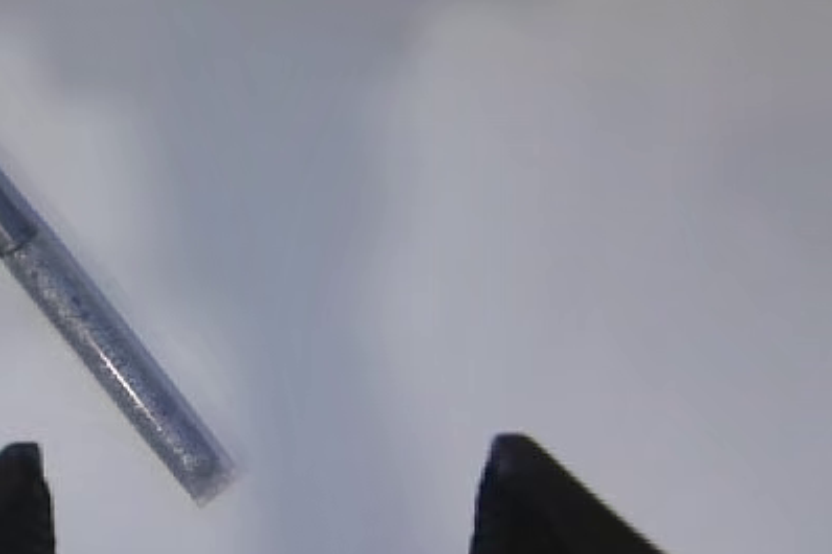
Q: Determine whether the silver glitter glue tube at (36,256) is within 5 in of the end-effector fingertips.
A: No.
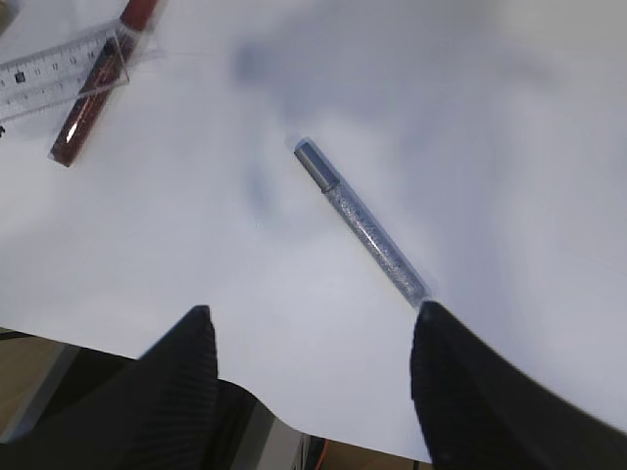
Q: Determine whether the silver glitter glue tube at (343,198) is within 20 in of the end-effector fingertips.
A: Yes.
